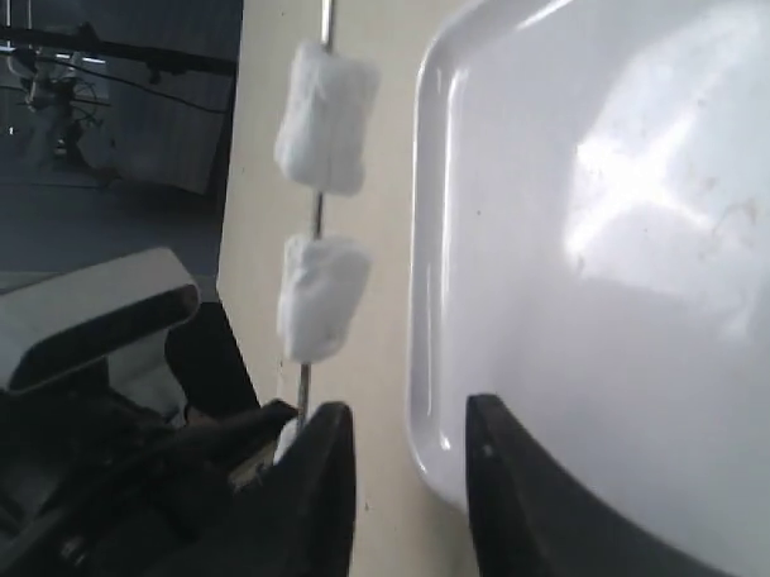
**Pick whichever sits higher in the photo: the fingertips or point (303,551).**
The fingertips.

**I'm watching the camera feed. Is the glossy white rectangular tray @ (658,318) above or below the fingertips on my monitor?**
Above.

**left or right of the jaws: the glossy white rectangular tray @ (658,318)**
right

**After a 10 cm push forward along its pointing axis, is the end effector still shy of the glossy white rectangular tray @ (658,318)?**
No.

